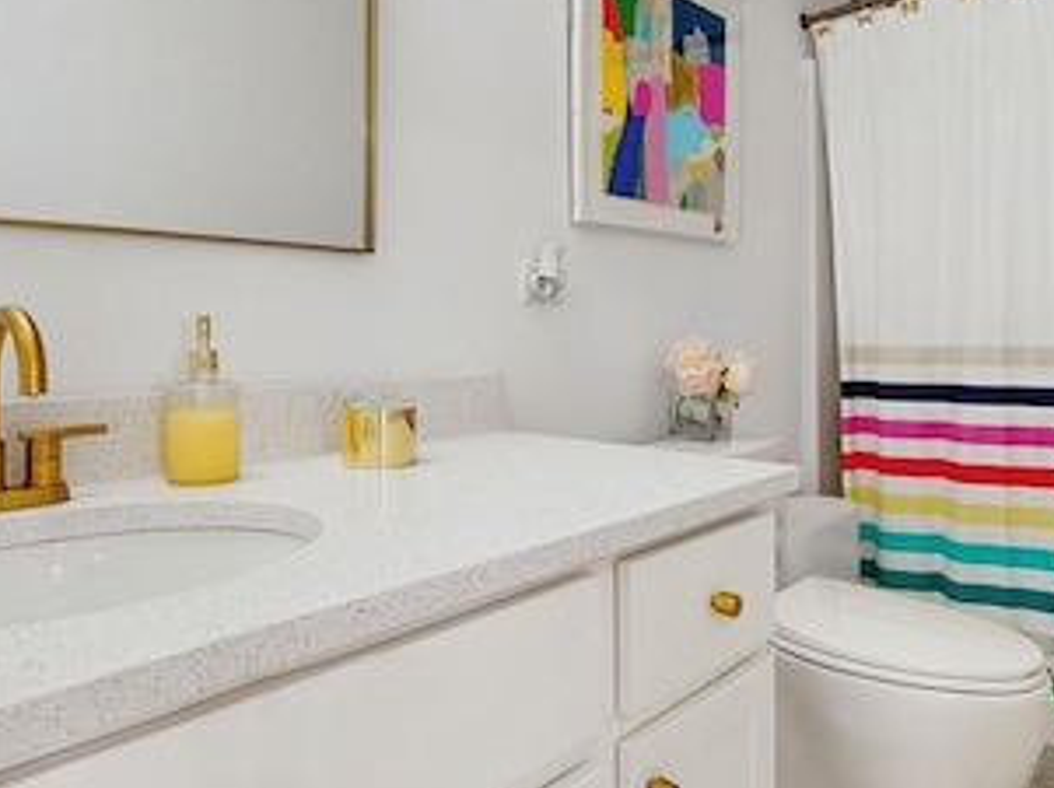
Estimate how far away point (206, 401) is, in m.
0.972
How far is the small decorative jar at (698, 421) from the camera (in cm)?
182.5
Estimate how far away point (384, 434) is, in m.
1.081
